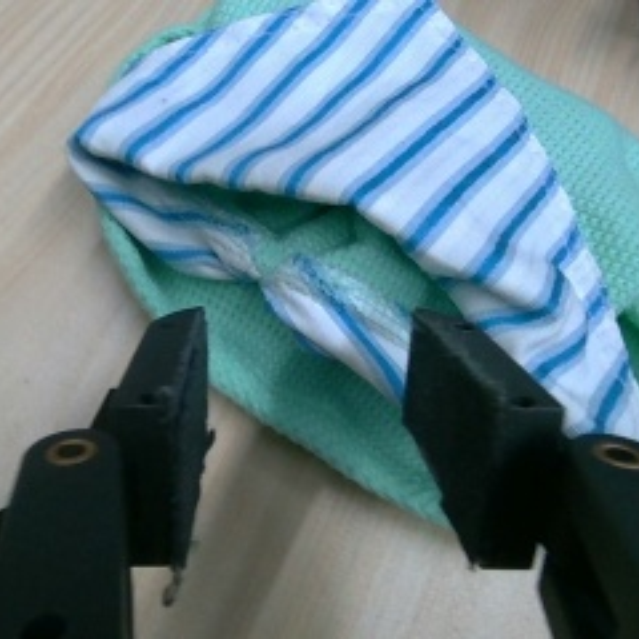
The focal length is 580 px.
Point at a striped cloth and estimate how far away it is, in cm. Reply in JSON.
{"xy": [334, 105], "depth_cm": 13.4}
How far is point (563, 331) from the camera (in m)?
0.103
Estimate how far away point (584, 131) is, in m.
0.155
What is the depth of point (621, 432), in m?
0.103
